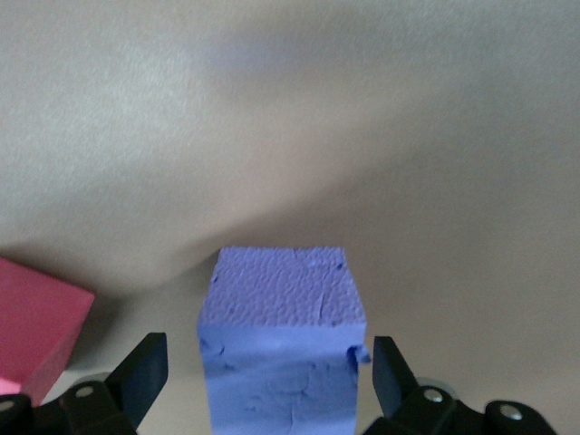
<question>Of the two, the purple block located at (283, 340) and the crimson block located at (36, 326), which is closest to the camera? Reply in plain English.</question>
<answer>For the purple block located at (283, 340) versus the crimson block located at (36, 326), closer to the camera is the purple block.</answer>
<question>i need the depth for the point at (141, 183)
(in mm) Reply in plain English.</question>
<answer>The point at (141, 183) lies at roughly 162 millimeters from the camera.</answer>
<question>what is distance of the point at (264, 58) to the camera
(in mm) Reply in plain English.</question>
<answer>The depth of the point at (264, 58) is 145 millimeters.</answer>
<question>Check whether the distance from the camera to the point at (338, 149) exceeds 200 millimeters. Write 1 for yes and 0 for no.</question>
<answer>0</answer>
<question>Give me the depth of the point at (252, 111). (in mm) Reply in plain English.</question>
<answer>By my estimate, the point at (252, 111) is 152 millimeters from the camera.</answer>
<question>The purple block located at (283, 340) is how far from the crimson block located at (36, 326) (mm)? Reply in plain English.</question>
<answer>A straight line from the crimson block located at (36, 326) to the purple block located at (283, 340) would be 112 millimeters long.</answer>
